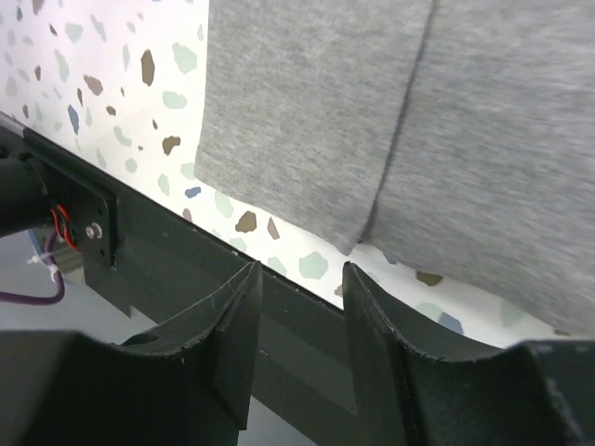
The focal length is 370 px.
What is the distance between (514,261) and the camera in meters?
0.153

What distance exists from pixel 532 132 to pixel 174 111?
0.192 meters

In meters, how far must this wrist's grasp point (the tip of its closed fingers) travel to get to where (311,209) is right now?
0.056

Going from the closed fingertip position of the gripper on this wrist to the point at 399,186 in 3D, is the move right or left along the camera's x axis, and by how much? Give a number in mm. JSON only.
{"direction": "right", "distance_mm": 45}

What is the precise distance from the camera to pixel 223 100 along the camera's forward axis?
0.202m

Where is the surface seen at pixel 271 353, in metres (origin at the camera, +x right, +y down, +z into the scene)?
(-0.023, 0.085, 0.250)

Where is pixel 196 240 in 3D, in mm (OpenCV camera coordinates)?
(-75, 8, 252)

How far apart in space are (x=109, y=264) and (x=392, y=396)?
301 mm

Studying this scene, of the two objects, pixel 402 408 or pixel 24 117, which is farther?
pixel 24 117

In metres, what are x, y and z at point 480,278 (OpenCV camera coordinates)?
(0.079, 0.022, 0.163)

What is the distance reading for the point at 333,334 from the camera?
0.217 m

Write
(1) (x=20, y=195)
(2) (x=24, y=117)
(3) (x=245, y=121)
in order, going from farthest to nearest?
1. (2) (x=24, y=117)
2. (1) (x=20, y=195)
3. (3) (x=245, y=121)

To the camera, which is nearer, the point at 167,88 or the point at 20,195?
the point at 167,88

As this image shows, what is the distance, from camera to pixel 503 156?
0.461 feet

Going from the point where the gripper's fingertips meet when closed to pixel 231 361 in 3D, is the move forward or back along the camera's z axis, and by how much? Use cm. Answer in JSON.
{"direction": "back", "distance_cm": 6.1}

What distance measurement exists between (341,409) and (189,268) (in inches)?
5.59

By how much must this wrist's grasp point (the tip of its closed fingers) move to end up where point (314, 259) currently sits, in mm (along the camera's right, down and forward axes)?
(7, 0, 59)

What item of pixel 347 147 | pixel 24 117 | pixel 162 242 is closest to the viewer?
pixel 347 147

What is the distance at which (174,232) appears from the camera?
0.262 meters

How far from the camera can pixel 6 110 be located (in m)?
0.333

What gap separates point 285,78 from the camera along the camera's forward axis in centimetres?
17.7

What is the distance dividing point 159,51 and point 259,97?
0.255 ft

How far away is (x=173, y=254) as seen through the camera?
0.886ft

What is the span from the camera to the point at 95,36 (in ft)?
0.785

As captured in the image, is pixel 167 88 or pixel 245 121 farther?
pixel 167 88

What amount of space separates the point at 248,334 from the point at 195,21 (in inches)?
6.72

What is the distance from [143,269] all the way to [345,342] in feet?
0.586
